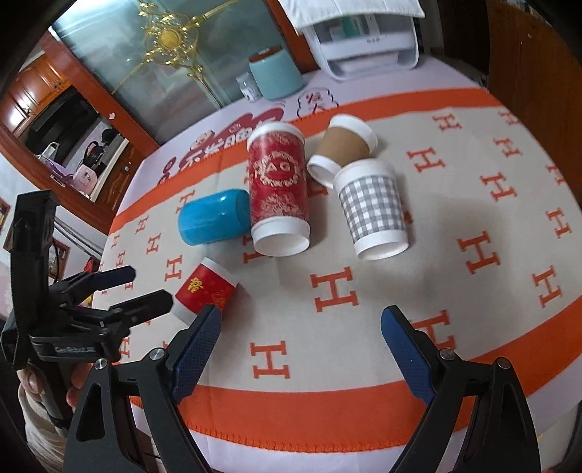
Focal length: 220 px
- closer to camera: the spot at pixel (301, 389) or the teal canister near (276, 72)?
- the spot at pixel (301, 389)
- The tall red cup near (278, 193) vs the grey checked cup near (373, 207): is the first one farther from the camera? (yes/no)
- yes
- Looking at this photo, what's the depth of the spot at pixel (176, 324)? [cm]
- 29.7 cm
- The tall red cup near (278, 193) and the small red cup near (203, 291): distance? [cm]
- 13.8 cm
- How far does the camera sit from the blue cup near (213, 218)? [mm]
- 280 mm
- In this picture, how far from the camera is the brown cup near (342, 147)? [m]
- 0.249 m
